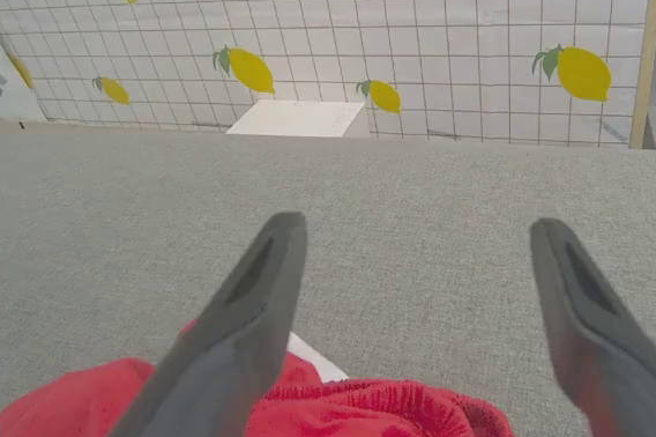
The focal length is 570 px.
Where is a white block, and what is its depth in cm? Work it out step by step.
Position in the image: (287, 118)
Opposite edges: (243, 116), (368, 120)
Size in the image = √((368 − 243)² + (120 − 116)²) = 125 px
True size ≈ 23.0 cm
Distance = focal length × true size / size in the image = 570 × 23.0 / 125 = 104.9 cm
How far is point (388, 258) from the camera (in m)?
0.34
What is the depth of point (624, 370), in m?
0.08
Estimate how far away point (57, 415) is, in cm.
24.7
